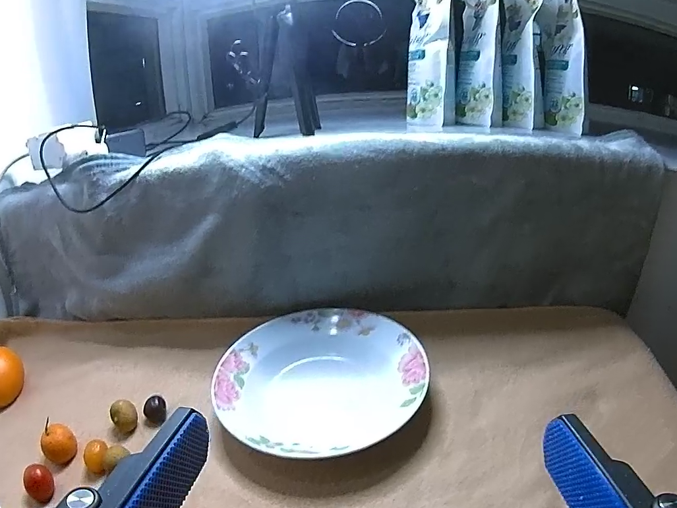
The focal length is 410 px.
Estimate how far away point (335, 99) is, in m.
1.000
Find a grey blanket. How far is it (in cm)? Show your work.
Pixel: (371, 220)
Edges: (328, 135), (330, 305)
Span in pixels = sqrt((330 - 328)^2 + (305 - 135)^2) = 170 px
Real span: about 16.4 cm
Distance from the camera = focal length * real span / span in pixels = 410 * 16.4 / 170 = 39.6 cm
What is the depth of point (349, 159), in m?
0.339
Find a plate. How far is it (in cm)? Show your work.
Pixel: (316, 384)
Edges: (212, 399), (428, 368)
Span in pixels = sqrt((428 - 212)^2 + (399 - 368)^2) = 218 px
Real span: about 17.5 cm
Distance from the camera = focal length * real span / span in pixels = 410 * 17.5 / 218 = 32.9 cm
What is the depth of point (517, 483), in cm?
24.8
